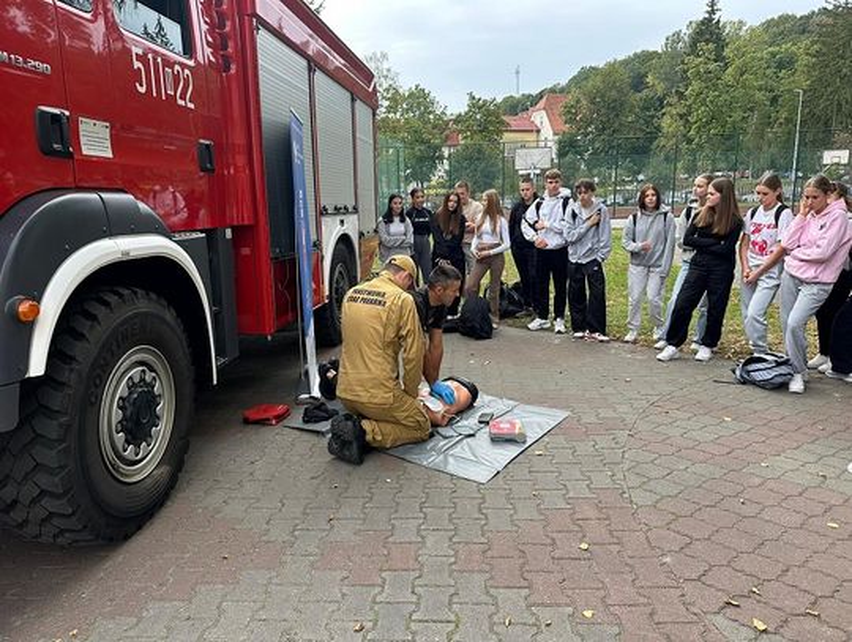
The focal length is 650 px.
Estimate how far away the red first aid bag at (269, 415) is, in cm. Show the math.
Opposite edges: (242, 414), (289, 414)
Physical size ≈ 34.9 cm
Size in the image = 289 − 242 = 47 px
Distance = focal length × physical size ÷ size in the image = 650 × 34.9 ÷ 47 = 482.7 cm
